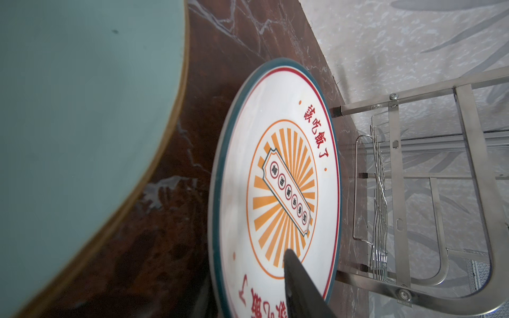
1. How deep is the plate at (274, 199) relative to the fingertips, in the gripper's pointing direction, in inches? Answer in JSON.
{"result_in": 1.9}
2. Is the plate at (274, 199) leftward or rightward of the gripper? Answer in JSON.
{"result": "right"}
